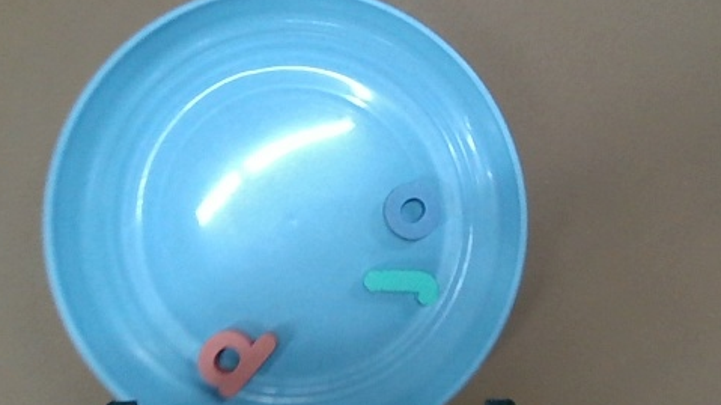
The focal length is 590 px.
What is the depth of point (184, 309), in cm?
25.2
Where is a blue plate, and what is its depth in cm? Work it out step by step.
Position in the image: (234, 154)
Opposite edges: (44, 223), (526, 223)
Size in pixels = 526 - 44 = 482 px
Physical size ≈ 19.7 cm
Depth = focal length × physical size / size in pixels = 590 × 19.7 / 482 = 24.1 cm
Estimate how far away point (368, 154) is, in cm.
26.0
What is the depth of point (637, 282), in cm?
26.9
